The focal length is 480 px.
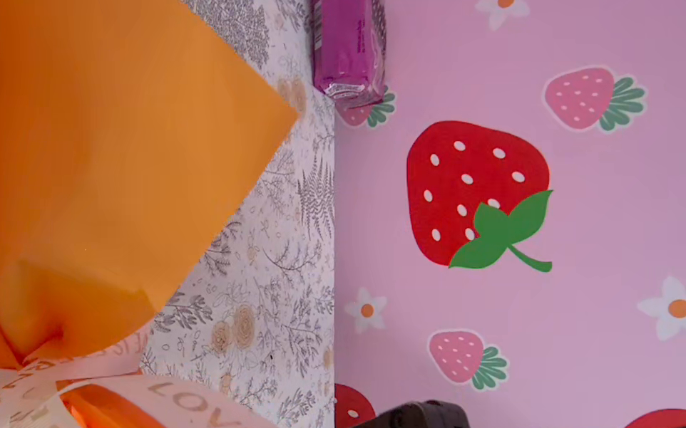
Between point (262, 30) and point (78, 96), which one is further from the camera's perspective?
point (262, 30)

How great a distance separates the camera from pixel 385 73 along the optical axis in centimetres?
71.4

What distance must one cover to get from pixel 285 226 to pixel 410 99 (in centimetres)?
29.6

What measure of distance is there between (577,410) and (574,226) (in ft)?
0.67

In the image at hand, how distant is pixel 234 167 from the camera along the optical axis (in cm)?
12.8

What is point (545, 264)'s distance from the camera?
64.4cm

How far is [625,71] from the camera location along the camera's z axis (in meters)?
0.65

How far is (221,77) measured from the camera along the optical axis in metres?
0.13

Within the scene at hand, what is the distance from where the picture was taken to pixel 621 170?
636 millimetres

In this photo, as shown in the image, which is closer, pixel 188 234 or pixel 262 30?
pixel 188 234

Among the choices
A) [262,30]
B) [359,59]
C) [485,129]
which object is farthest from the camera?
[485,129]

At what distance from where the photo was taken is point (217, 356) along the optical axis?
38.1cm

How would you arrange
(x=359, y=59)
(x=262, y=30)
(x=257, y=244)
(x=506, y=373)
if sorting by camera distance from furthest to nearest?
(x=506, y=373) → (x=359, y=59) → (x=262, y=30) → (x=257, y=244)

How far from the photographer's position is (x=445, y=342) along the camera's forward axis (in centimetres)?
66.7

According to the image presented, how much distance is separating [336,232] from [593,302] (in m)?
0.33

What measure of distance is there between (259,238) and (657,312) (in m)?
0.45

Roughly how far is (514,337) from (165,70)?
0.60m

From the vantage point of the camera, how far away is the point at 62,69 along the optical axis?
136 mm

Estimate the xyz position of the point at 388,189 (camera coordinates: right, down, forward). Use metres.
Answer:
(0.057, -0.027, 0.721)

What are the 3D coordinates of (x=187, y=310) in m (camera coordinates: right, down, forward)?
(-0.120, 0.069, 0.347)

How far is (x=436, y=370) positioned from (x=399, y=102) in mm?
350

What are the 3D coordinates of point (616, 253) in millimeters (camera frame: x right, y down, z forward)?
(298, 50, 623)

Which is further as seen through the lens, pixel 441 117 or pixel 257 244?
pixel 441 117
